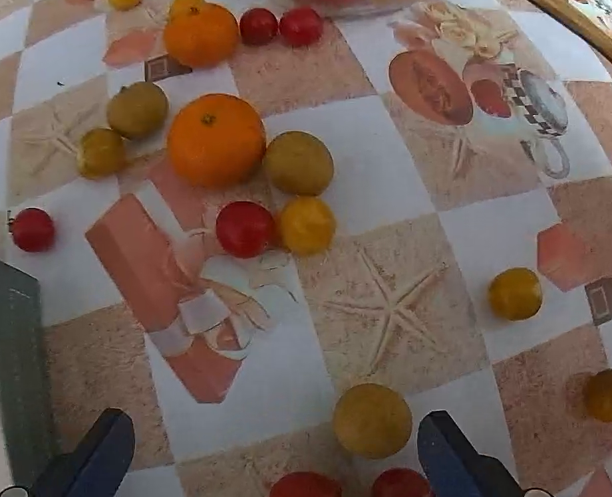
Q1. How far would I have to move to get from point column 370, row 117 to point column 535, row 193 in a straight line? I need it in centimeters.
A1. 8.6

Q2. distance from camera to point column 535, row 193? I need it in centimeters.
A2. 17.3

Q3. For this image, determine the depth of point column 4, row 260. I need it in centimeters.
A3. 15.4

